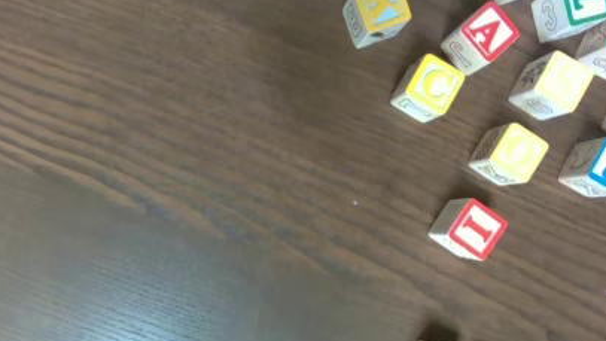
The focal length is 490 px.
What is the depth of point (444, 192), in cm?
33.9
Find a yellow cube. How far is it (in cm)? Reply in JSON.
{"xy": [511, 149], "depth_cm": 30.9}
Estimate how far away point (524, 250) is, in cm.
34.3
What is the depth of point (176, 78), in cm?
32.9
